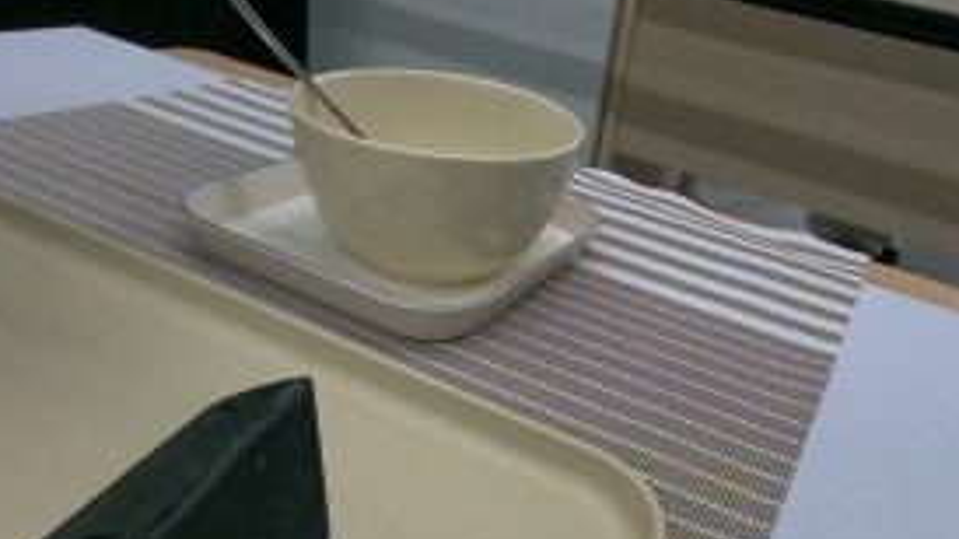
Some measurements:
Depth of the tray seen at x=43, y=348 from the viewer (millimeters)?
246 millimeters.
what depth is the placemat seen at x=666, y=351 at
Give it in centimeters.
31.5 centimeters.
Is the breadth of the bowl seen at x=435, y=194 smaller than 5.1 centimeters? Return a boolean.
False
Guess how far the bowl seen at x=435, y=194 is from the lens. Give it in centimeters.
27.7 centimeters.
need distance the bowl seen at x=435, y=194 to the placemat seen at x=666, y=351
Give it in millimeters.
112 millimeters.
